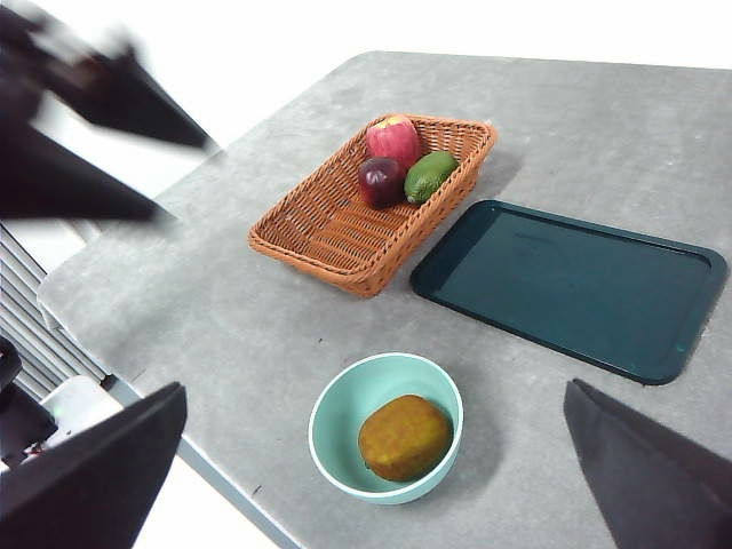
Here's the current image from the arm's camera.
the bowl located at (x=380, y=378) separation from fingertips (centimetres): 32.7
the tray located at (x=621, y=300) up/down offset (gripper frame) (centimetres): 12.1 down
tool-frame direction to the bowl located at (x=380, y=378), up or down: down
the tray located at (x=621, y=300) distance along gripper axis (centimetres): 32.5
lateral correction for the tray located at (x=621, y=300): right
